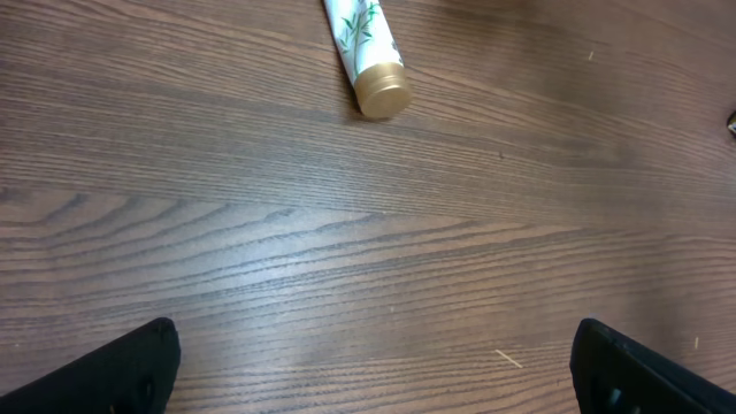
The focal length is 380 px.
Question: Forward distance along the gripper's pointing direction, fingertips to the Pantene tube at pixel <361, 33>? Reply in plain English.
Answer: Projected onto the approach axis, the distance from the fingertips to the Pantene tube at pixel <361, 33> comes to 29.5 centimeters.

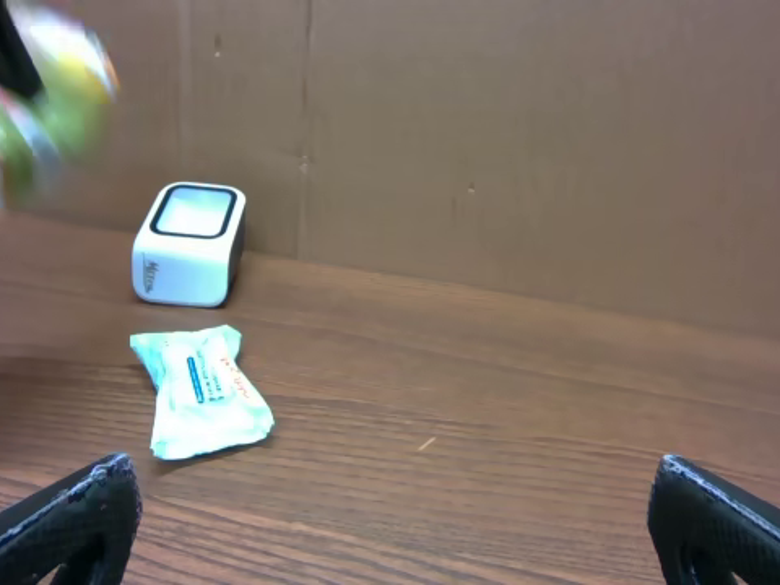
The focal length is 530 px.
Question: Forward distance along the gripper's pointing direction, fingertips to the teal packet at pixel <213, 416>? Reply in plain English.
Answer: Projected onto the approach axis, the distance from the fingertips to the teal packet at pixel <213, 416> comes to 19.8 centimeters.

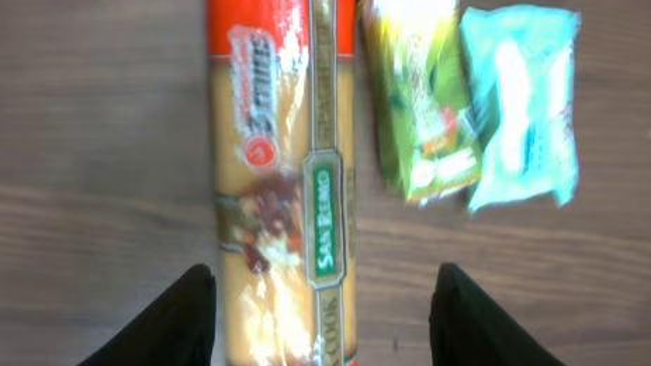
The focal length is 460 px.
Question: Forward distance along the gripper's pointing direction, fingertips to the teal packet at pixel <519, 35>? Reply in plain English.
Answer: Projected onto the approach axis, the distance from the fingertips to the teal packet at pixel <519, 35> comes to 20.3 centimeters.

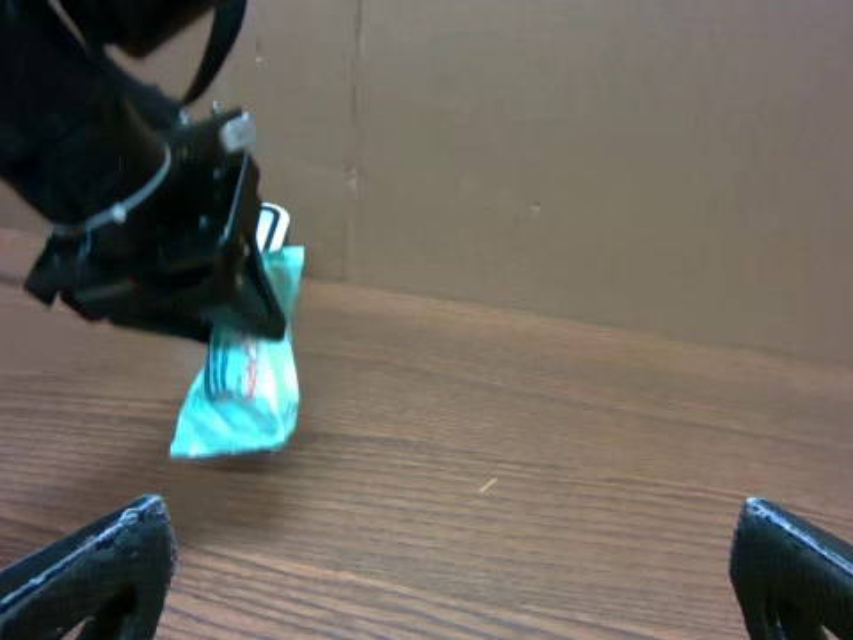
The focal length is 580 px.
Question: Forward distance along the gripper's pointing direction, fingertips to the teal packet at pixel <244, 397>? Reply in plain English.
Answer: Projected onto the approach axis, the distance from the fingertips to the teal packet at pixel <244, 397> comes to 19.4 centimeters.

